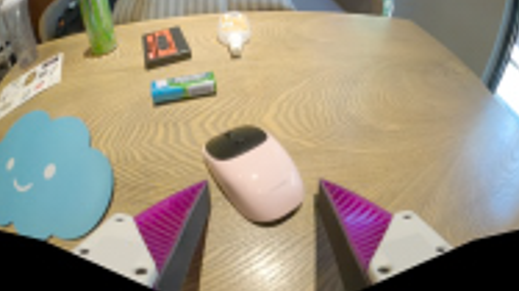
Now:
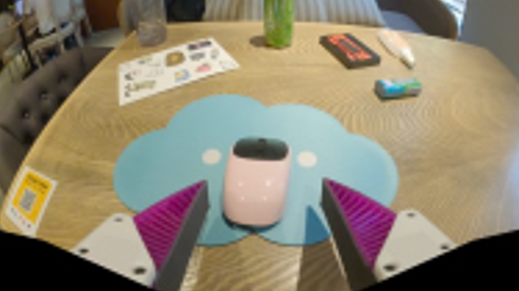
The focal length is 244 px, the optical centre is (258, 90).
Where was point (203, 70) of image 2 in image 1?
[38, 88]
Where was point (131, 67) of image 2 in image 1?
[7, 90]
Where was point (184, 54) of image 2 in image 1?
[38, 72]
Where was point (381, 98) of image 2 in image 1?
[157, 103]
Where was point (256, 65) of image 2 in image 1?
[72, 77]
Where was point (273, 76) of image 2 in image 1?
[76, 88]
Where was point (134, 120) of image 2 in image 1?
out of view
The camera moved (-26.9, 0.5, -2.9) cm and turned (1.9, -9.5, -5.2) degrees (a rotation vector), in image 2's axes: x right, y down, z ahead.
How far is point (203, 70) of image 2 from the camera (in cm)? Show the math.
Match in image 1: (38, 88)
Lens distortion: too large to triangulate
Depth by eye ≈ 40.9 cm
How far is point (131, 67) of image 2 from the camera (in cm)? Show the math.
Match in image 1: (7, 90)
Lens distortion: too large to triangulate
Depth by eye ≈ 43.1 cm
